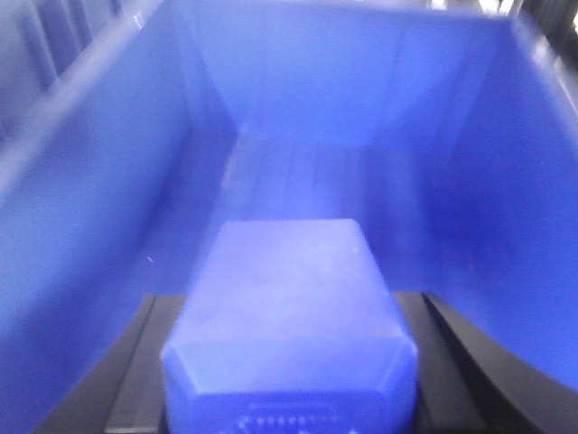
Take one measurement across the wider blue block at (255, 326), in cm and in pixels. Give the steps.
Physical span ≈ 3.9 cm
Edge pixels: (174, 326), (405, 326)
Span in the image = 405 - 174 = 231 px
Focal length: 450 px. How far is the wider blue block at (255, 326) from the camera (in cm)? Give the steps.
Distance from the camera = focal length · physical span / span in the image = 450 · 3.9 / 231 = 7.6 cm
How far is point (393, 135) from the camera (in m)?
0.52
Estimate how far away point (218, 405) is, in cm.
6.8
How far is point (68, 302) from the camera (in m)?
0.30
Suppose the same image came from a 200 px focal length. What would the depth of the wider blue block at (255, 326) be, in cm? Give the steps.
Distance from the camera = focal length · physical span / span in the image = 200 · 3.9 / 231 = 3.4 cm
